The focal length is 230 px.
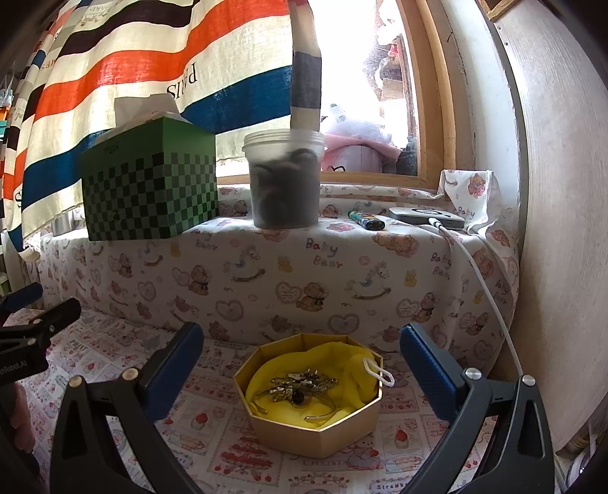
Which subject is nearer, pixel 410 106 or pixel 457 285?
pixel 457 285

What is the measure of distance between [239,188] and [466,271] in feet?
1.046

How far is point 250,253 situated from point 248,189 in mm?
135

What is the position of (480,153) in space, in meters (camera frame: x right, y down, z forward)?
(0.275, -0.158, 0.255)

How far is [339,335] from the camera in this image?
0.221m

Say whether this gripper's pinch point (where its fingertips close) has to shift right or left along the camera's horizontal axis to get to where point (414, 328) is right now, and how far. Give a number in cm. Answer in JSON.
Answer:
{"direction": "right", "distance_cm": 5.0}

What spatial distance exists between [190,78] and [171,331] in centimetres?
37.2

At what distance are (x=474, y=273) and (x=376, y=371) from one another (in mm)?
160

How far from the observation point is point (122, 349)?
0.729 ft

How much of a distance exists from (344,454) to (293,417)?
0.165 ft

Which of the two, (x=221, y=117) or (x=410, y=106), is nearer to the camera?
(x=221, y=117)

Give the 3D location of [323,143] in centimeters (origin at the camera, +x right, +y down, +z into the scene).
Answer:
(2.2, -12.1, 22.8)

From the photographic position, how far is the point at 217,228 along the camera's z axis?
244 mm

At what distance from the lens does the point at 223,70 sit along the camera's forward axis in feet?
0.704

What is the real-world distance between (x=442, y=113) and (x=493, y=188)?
180 millimetres

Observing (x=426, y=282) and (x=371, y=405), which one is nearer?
(x=371, y=405)

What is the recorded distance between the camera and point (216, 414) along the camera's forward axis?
16.3cm

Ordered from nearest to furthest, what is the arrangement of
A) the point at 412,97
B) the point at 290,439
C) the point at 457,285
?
the point at 290,439 → the point at 457,285 → the point at 412,97

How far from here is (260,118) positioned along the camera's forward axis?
251 mm

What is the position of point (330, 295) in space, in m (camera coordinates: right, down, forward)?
(0.029, 0.041, 0.240)

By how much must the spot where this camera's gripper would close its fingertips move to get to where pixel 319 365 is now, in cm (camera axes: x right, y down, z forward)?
(1.5, 6.8, 7.8)

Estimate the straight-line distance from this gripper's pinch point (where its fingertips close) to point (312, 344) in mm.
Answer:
115

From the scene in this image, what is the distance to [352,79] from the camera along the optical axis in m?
0.351

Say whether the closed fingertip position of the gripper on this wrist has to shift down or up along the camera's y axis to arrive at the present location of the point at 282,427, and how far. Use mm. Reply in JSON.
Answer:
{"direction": "down", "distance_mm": 74}

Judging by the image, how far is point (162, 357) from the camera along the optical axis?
0.071m

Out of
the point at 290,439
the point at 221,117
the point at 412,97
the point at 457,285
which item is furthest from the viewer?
the point at 412,97

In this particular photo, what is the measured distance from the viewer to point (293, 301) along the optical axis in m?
0.248
